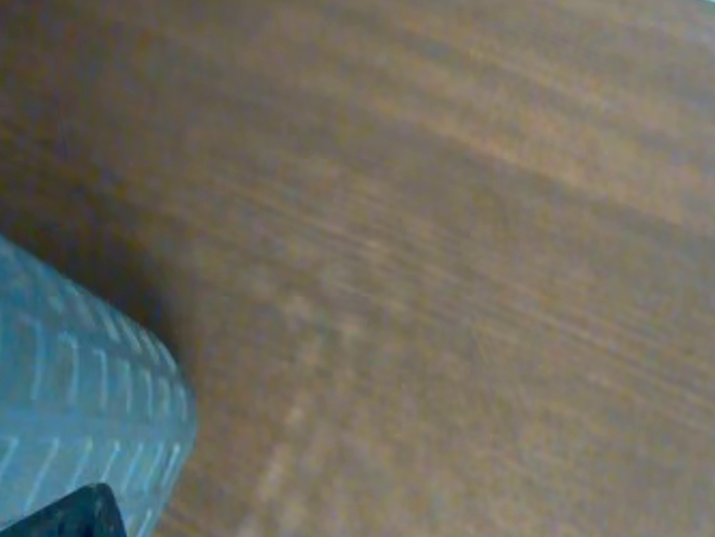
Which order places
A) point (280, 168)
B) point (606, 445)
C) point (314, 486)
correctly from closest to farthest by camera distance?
point (606, 445) < point (314, 486) < point (280, 168)

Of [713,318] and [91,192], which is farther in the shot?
[91,192]

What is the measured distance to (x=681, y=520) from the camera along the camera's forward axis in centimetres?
33.5

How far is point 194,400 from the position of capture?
0.399 meters

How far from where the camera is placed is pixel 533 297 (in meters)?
0.382

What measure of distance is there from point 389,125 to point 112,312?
0.197m

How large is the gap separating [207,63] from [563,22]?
0.747ft

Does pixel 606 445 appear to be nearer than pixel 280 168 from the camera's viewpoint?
Yes

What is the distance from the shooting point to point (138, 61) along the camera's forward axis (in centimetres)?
47.5

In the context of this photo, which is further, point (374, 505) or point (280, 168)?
point (280, 168)

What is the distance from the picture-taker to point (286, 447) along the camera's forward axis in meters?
0.387

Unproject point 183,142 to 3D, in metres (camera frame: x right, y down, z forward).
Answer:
(-0.104, -0.077, 0.452)

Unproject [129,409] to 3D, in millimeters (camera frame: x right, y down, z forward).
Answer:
(-86, 55, 288)

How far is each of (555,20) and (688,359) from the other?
0.225 metres

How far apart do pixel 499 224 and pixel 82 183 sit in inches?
10.05

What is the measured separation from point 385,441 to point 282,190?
6.33 inches

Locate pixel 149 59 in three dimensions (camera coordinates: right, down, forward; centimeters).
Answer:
(-13.0, -13.4, 47.4)

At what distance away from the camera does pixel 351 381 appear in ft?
1.280

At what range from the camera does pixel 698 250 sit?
370mm

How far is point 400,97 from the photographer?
43.3cm

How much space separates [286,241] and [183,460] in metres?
0.132

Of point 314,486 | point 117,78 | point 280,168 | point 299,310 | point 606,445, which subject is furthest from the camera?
point 117,78

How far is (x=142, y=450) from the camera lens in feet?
1.015
